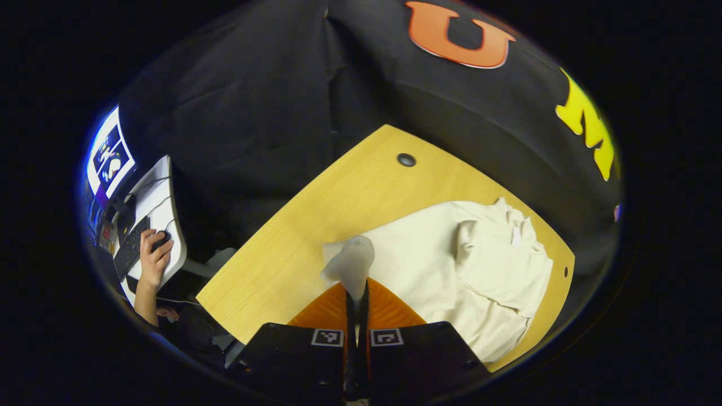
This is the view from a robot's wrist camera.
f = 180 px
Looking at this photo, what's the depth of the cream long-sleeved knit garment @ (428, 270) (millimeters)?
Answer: about 270 mm
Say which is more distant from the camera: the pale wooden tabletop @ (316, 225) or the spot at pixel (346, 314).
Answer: the pale wooden tabletop @ (316, 225)
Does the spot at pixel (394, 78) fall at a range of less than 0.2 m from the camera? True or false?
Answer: false
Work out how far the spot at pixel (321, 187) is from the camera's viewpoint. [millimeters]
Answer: about 385 mm
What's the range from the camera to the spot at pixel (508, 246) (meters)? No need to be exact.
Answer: about 0.28 m
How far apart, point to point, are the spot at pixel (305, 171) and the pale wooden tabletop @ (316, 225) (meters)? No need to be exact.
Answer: about 0.59 m
